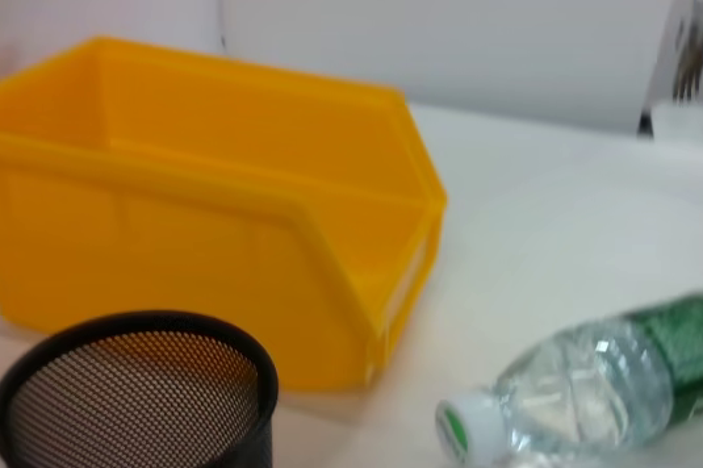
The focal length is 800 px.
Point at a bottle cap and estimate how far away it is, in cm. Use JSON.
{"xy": [471, 420], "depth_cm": 32.7}
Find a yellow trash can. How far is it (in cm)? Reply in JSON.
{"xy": [263, 199], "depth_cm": 32.1}
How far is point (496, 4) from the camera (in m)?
0.70
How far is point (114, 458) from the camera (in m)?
0.27
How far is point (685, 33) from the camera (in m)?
2.14
